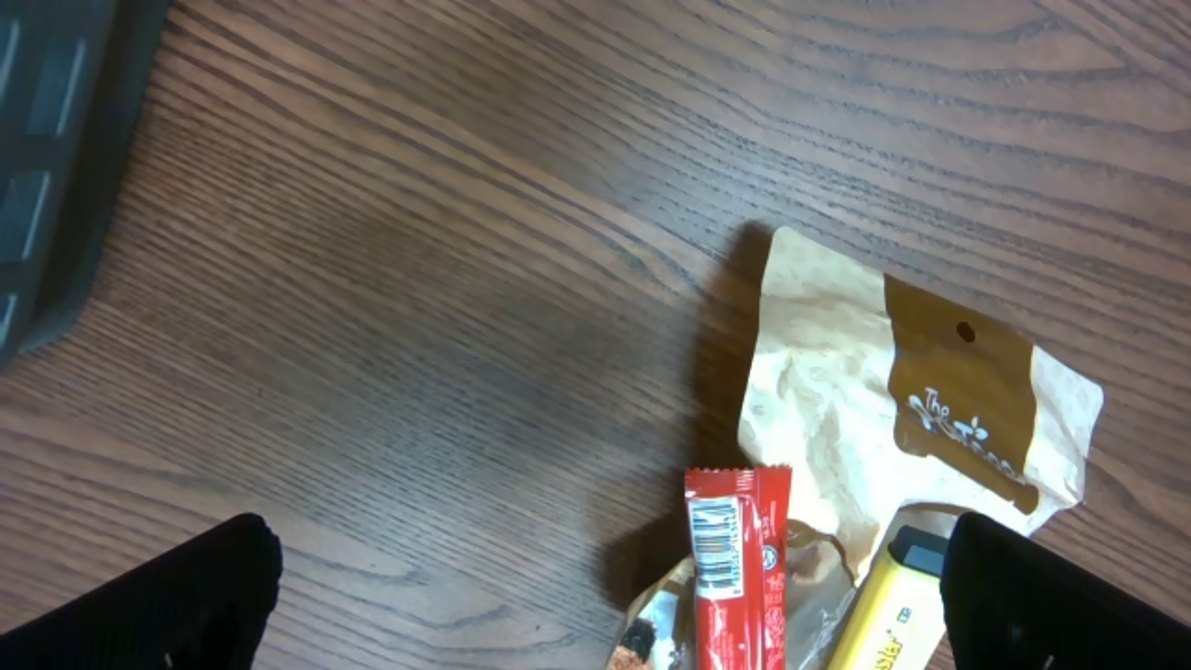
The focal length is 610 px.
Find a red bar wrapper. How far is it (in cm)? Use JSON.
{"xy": [737, 499], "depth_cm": 18.9}
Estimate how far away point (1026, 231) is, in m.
0.22
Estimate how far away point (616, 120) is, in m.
0.20
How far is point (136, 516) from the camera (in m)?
0.23
